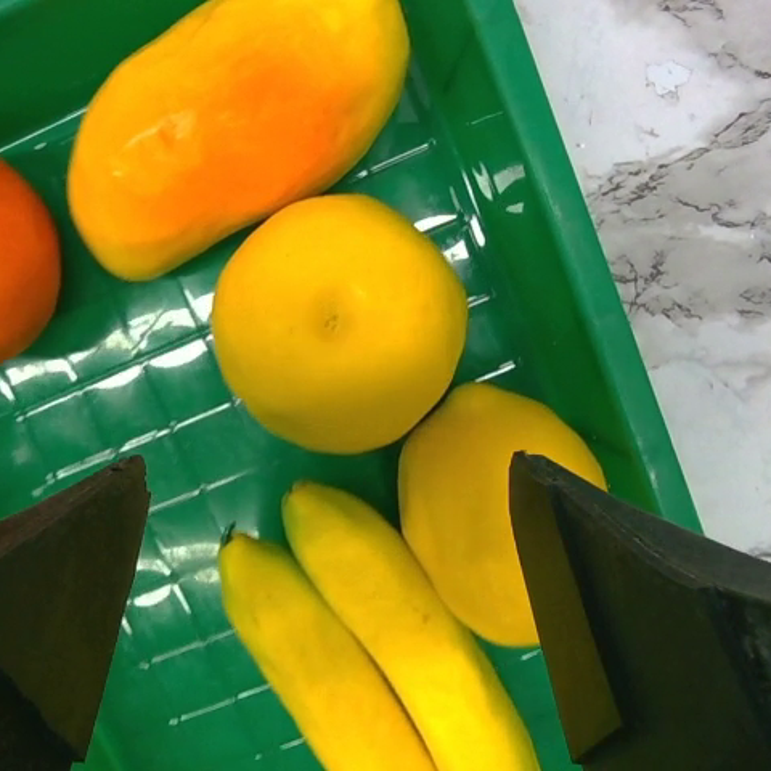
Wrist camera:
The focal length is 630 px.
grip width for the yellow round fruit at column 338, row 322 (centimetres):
6.8
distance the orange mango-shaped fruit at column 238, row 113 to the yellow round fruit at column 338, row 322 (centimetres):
6.5
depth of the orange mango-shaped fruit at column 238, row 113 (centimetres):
17.0
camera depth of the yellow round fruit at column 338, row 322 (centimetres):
15.9
